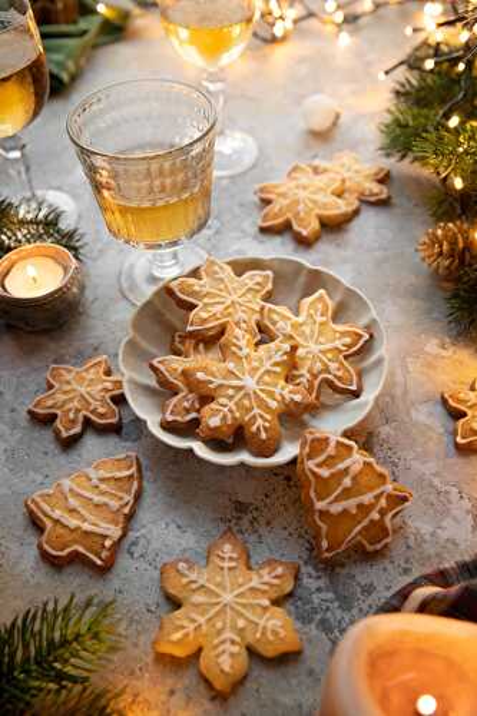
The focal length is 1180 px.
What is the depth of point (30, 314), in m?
0.689
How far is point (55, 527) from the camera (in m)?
0.602
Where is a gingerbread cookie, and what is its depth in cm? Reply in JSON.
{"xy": [227, 612], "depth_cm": 56.9}
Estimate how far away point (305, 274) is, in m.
0.694
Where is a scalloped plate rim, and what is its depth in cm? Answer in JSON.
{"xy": [242, 456], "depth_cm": 61.0}
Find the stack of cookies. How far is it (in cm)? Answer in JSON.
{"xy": [251, 357], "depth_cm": 63.1}
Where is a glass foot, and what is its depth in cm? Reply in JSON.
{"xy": [155, 269], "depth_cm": 73.9}
